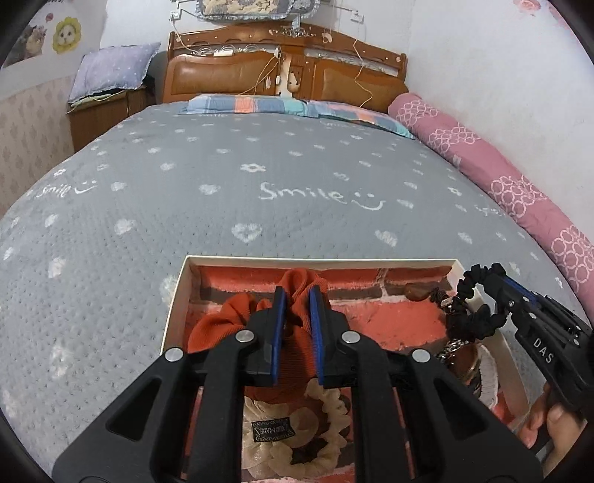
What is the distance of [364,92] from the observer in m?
1.328

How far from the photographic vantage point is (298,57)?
121.4 cm

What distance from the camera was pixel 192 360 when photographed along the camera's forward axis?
0.066 m

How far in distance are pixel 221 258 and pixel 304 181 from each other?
0.936 ft

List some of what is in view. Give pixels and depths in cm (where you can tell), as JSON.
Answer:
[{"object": "cream scrunchie", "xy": [326, 438]}, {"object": "grey bedspread", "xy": [260, 178], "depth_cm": 43.0}, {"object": "tray", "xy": [175, 301], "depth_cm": 16.0}, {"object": "bunched orange scrunchie", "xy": [297, 282], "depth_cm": 13.4}]

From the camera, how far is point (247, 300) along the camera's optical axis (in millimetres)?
138

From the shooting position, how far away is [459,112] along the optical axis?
3.157ft

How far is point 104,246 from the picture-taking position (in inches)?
8.97

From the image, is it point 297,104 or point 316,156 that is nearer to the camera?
point 316,156

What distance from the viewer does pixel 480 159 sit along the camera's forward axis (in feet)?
2.437

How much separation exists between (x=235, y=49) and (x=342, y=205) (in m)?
1.515

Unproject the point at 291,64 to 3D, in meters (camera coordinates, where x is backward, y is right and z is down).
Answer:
(-1.222, -0.040, -1.148)

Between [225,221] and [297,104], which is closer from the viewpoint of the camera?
[225,221]

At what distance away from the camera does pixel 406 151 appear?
848 mm

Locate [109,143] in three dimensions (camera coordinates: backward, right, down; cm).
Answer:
(-54.1, -64.4, -31.9)

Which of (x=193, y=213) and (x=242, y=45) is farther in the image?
(x=242, y=45)

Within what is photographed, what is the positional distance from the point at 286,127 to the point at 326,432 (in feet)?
2.926

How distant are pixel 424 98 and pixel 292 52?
983 millimetres
